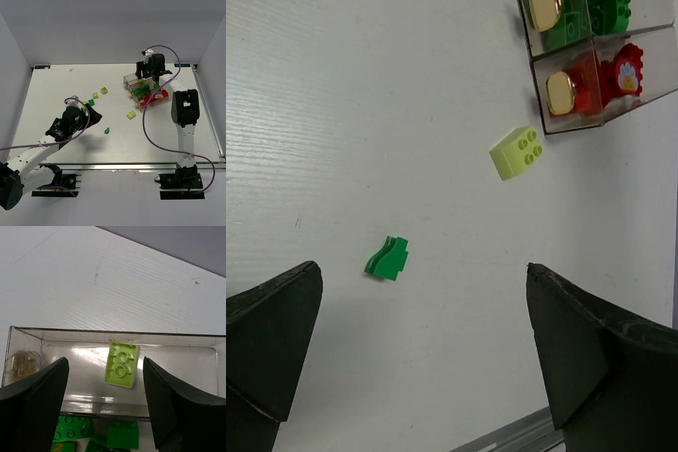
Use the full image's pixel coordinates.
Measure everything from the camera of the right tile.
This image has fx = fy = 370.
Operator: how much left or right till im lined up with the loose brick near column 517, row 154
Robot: Right 8 centimeters.
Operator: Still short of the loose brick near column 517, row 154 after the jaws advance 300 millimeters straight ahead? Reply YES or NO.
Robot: NO.
